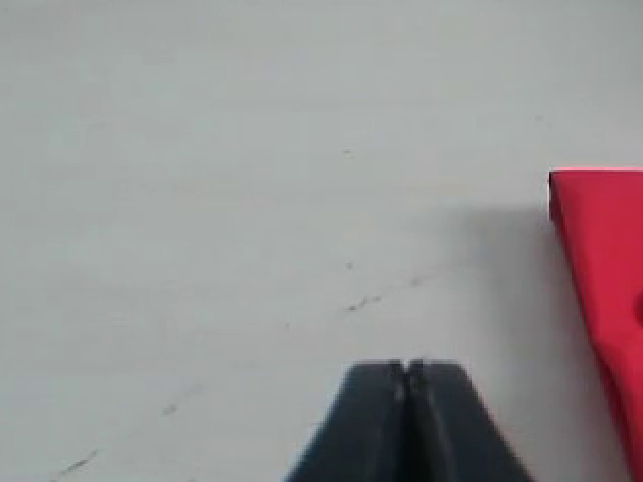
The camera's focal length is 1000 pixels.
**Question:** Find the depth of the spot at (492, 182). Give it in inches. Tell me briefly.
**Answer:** I'd say 17.6 inches.

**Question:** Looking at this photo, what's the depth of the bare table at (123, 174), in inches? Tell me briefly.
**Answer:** The bare table at (123, 174) sits about 18.6 inches away.

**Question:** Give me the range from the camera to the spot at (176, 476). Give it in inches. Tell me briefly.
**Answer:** It's roughly 13.5 inches from the lens.

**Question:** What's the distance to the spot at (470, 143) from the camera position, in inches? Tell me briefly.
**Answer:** It's 18.6 inches away.

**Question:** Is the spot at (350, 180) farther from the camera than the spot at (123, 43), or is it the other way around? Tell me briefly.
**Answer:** Farther: the spot at (123, 43)

